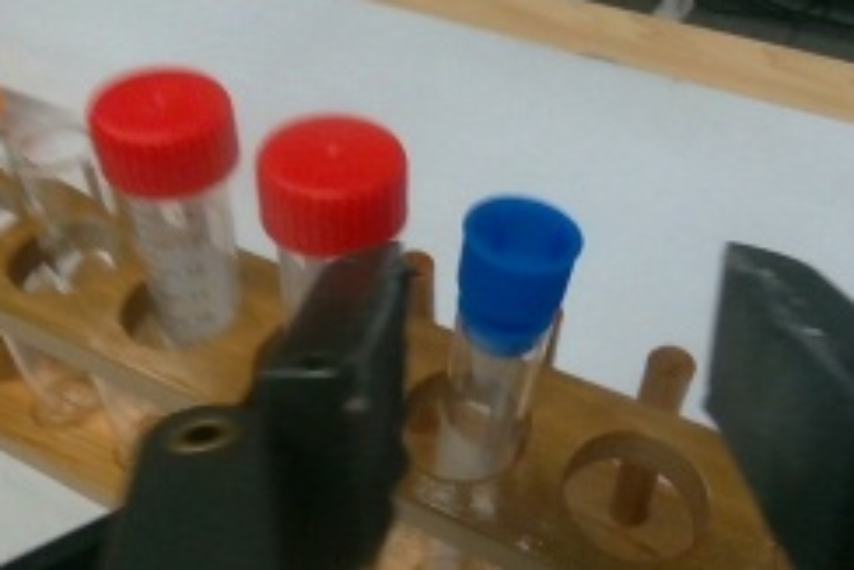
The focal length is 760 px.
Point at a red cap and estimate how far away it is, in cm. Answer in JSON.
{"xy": [334, 166], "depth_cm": 10.1}
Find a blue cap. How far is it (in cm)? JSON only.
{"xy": [526, 239], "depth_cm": 10.4}
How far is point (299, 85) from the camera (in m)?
0.356
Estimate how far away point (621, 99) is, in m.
0.355
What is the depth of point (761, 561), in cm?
11.2
